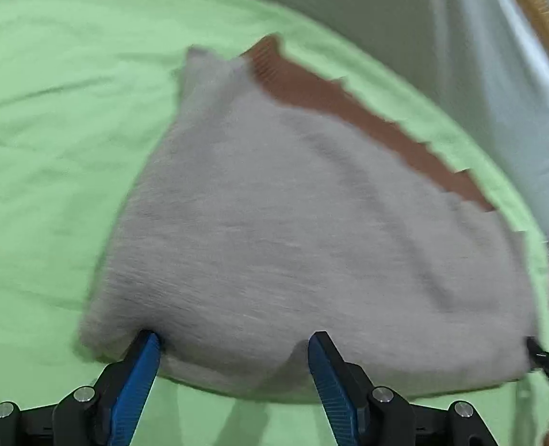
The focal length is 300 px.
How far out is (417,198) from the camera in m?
0.251

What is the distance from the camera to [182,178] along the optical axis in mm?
142

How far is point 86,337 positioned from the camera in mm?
99

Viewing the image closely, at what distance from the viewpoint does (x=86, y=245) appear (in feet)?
0.429

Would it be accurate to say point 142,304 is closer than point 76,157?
Yes

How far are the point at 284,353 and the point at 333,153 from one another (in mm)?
153

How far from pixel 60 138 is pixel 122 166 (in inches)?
2.10

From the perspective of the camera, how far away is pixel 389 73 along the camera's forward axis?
0.400 metres

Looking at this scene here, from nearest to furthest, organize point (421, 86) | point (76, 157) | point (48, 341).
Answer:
point (48, 341) < point (76, 157) < point (421, 86)

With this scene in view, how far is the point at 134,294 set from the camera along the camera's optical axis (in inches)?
4.05

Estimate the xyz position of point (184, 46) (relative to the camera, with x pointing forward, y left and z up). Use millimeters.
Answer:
(254, 84, 184)

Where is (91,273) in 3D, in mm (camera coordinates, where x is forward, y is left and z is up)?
(125, 90, -23)

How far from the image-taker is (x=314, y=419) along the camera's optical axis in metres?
0.137

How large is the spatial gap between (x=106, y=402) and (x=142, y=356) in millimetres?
28

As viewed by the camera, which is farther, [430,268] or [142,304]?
[430,268]

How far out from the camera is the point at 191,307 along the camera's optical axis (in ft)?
0.361

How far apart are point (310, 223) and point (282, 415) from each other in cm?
10.8
